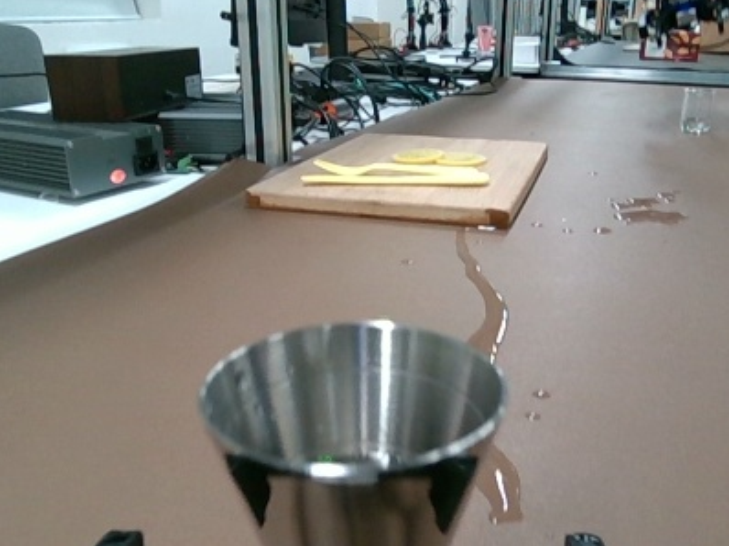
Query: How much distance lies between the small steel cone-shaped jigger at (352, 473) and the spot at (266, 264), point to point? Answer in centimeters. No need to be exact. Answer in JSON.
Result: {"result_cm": 41}
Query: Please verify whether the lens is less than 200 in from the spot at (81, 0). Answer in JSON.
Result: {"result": true}
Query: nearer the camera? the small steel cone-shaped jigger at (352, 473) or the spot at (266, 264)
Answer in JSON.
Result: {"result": "small steel cone-shaped jigger at (352, 473)"}
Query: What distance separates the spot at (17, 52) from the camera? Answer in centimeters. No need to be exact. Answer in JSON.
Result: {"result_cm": 217}
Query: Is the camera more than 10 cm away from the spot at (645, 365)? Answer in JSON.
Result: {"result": true}
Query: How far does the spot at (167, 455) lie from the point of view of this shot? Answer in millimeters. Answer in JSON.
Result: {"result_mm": 290}
